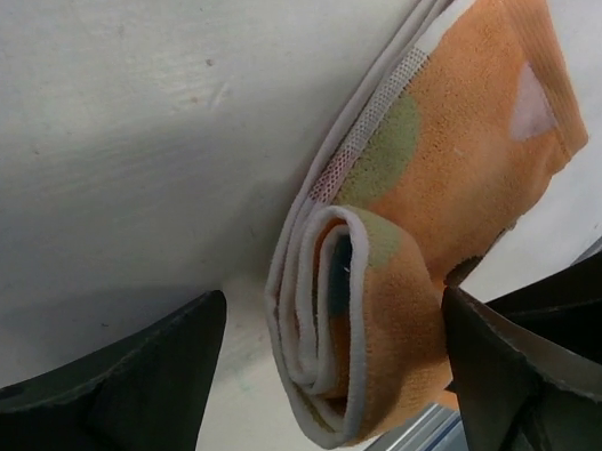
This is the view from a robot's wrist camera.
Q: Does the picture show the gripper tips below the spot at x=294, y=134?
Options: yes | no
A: yes
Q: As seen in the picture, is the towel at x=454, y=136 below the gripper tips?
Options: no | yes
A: no
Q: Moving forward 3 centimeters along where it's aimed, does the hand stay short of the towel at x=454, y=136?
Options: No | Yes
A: Yes
